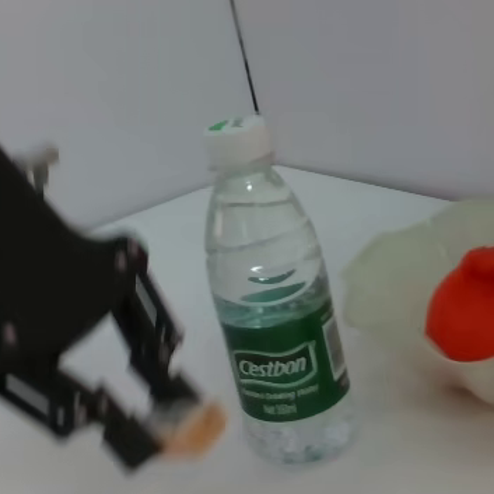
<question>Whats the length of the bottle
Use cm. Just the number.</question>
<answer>17.9</answer>
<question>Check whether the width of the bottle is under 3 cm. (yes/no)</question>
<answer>No</answer>
